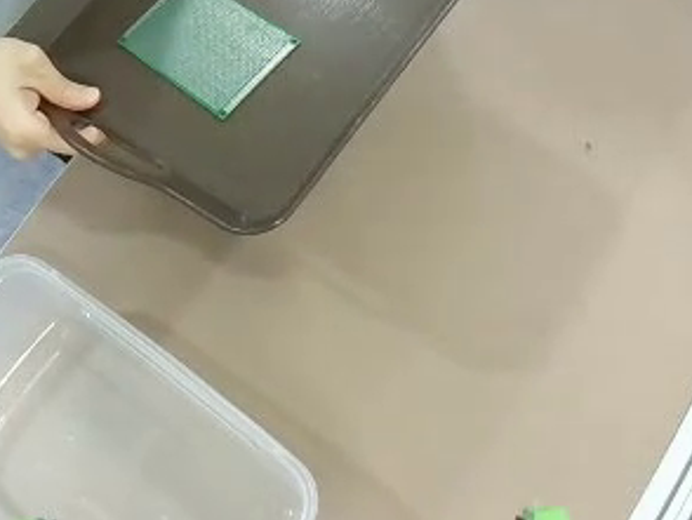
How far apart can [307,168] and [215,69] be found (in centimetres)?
10.8

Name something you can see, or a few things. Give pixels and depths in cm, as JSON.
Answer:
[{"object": "box", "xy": [100, 474], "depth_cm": 67.9}]

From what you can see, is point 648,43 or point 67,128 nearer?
point 67,128

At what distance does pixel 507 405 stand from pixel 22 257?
406 millimetres

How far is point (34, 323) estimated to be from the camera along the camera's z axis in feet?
2.300

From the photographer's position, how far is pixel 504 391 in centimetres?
68.1

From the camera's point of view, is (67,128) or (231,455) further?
(231,455)

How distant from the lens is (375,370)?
0.694 m

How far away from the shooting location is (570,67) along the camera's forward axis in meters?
0.779

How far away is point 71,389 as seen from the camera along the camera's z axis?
2.311ft

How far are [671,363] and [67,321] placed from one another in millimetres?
525

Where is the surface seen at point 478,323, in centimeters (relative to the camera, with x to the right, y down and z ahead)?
(11.1, 5.3, 70.2)

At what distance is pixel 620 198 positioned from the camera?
73.2 cm

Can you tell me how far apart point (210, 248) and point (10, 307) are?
0.597ft

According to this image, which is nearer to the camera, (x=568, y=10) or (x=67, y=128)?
(x=67, y=128)

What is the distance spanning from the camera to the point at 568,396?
67.7 centimetres

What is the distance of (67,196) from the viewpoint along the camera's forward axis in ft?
2.516

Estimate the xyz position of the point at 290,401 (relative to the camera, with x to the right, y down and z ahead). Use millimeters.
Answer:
(-45, 116, 689)
